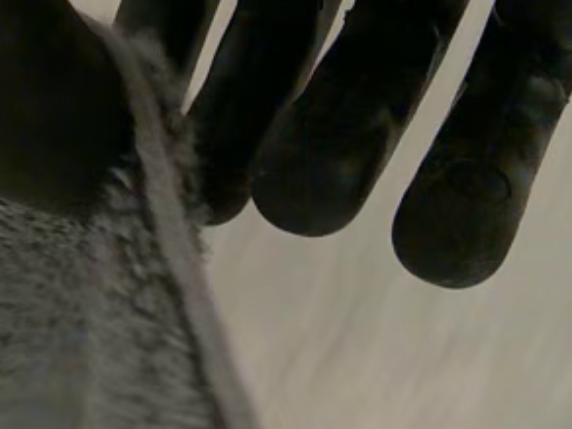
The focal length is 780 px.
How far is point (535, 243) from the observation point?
61.9cm

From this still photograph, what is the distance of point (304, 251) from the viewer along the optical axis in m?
0.675

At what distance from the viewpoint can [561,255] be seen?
0.614 metres

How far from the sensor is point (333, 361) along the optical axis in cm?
66.2

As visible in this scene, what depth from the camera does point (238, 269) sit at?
692 mm

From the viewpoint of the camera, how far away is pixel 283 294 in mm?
678

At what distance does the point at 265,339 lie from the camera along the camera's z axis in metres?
0.681

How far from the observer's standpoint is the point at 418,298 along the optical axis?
2.113 ft

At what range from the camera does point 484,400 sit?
623 millimetres
